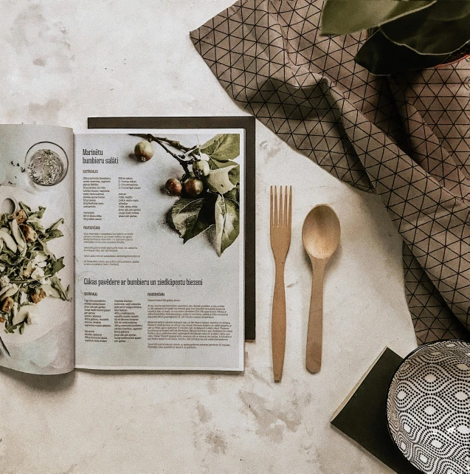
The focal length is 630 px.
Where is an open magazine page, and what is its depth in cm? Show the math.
Pixel: (159, 251)
Opposite edges: (157, 368), (161, 131)
Apparent size = sqrt((161 - 157)^2 + (368 - 131)^2) = 237 px
Physical size: about 27.8 cm
Depth = focal length * physical size / apparent size = 630 * 27.8 / 237 = 73.9 cm
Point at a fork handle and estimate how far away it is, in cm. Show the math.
Pixel: (278, 323)
Opposite edges: (277, 381), (280, 261)
Apparent size = sqrt((280 - 277)^2 + (381 - 261)^2) = 120 px
Physical size: about 13.9 cm
Depth = focal length * physical size / apparent size = 630 * 13.9 / 120 = 73.0 cm
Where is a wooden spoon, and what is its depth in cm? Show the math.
Pixel: (318, 254)
Opposite edges: (312, 372), (322, 204)
Apparent size = sqrt((322 - 312)^2 + (372 - 204)^2) = 168 px
Physical size: about 19.6 cm
Depth = focal length * physical size / apparent size = 630 * 19.6 / 168 = 73.5 cm
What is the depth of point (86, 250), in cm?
74.0
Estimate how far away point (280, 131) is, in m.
0.733
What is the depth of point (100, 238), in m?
0.740
